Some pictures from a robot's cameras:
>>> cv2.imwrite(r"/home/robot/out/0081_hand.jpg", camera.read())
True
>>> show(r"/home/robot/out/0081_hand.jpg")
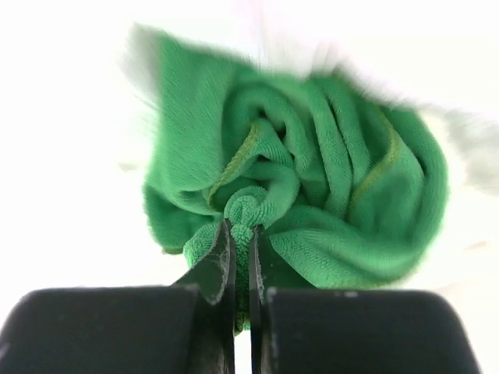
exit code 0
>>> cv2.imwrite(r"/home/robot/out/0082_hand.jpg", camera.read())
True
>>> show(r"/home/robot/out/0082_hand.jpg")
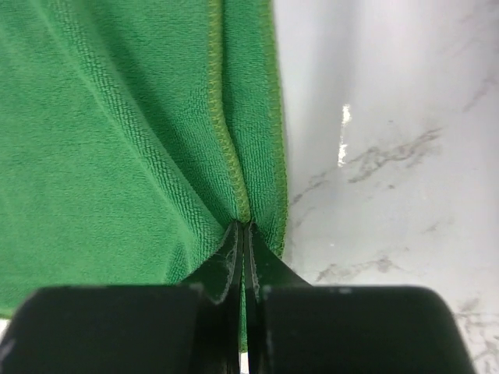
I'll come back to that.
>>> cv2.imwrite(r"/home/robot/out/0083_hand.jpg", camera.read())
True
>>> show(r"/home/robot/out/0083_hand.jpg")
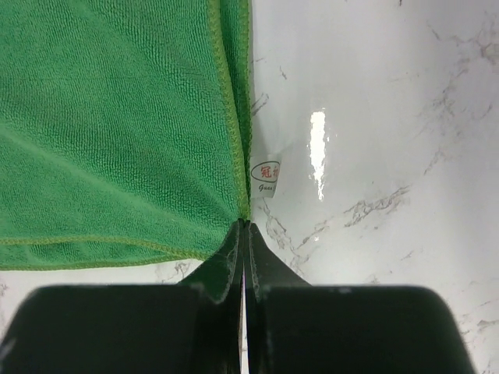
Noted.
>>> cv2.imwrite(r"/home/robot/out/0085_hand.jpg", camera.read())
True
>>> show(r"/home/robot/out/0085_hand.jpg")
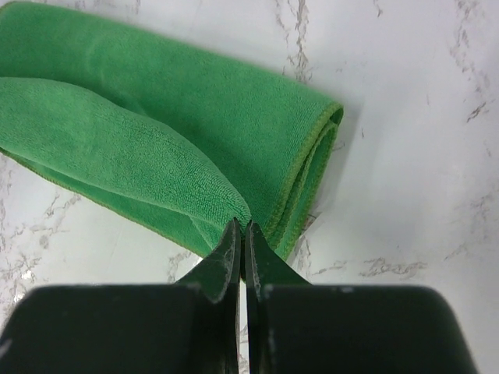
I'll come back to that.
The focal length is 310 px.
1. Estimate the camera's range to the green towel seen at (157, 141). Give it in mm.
It's 181 mm away.
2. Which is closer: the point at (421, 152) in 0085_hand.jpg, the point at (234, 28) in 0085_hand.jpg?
Closer: the point at (421, 152) in 0085_hand.jpg
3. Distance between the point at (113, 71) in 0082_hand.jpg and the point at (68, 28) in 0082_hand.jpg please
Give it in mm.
Looks like 23 mm.
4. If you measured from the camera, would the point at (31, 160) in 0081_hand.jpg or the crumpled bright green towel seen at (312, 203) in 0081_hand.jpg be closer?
Looks like the crumpled bright green towel seen at (312, 203) in 0081_hand.jpg.
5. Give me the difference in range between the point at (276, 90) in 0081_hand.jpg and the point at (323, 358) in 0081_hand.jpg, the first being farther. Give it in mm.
Just about 130 mm.
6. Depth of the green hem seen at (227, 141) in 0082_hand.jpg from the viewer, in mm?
Depth: 136 mm.
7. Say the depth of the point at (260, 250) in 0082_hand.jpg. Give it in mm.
The camera is 105 mm from the point at (260, 250) in 0082_hand.jpg.
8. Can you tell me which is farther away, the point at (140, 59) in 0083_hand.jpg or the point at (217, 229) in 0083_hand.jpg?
The more distant is the point at (217, 229) in 0083_hand.jpg.
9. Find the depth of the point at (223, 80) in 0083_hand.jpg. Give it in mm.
148 mm, roughly.
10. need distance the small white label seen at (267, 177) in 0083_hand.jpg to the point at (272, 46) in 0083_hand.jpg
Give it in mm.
~68 mm
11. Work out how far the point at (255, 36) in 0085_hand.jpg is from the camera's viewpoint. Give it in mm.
Roughly 220 mm from the viewpoint.
